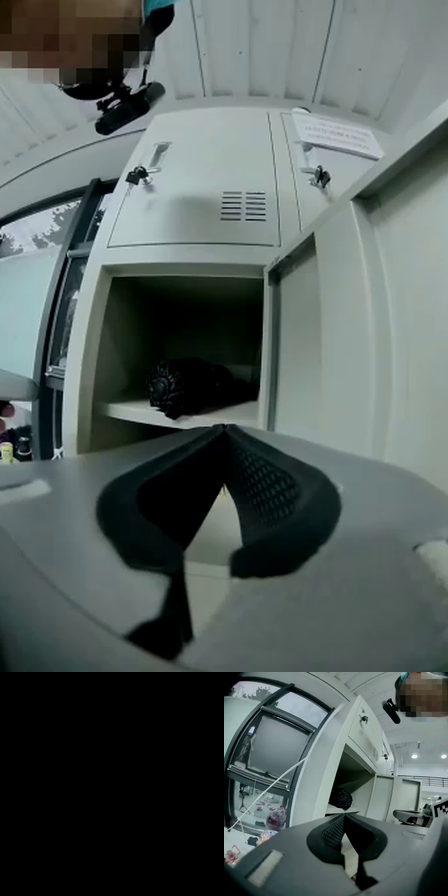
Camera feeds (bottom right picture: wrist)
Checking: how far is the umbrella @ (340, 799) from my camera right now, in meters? approx. 0.241 m
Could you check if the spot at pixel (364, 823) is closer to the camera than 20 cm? yep
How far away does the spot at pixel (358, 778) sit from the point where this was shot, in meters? approx. 0.400 m
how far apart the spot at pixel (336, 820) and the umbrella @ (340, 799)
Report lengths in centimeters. approx. 15.8 cm
